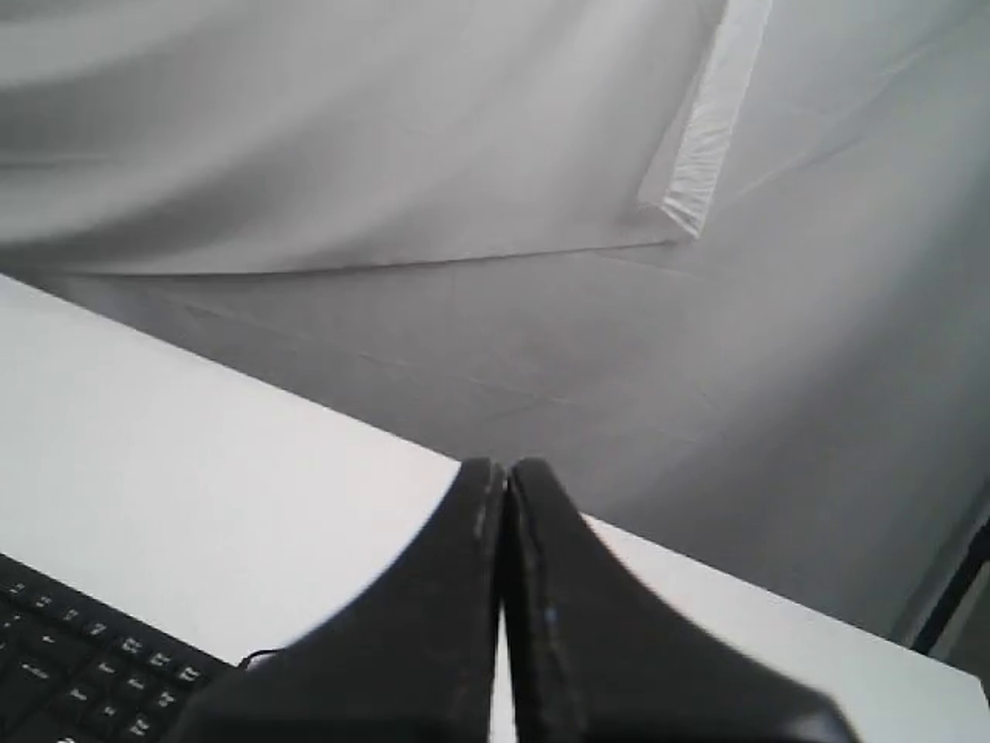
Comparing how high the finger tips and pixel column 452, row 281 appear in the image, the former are lower.
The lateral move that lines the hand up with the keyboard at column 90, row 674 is 8.3 inches to the left.
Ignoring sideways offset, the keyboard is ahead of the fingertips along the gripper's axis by 8.6 inches.
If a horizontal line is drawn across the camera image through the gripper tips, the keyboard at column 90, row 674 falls below it.
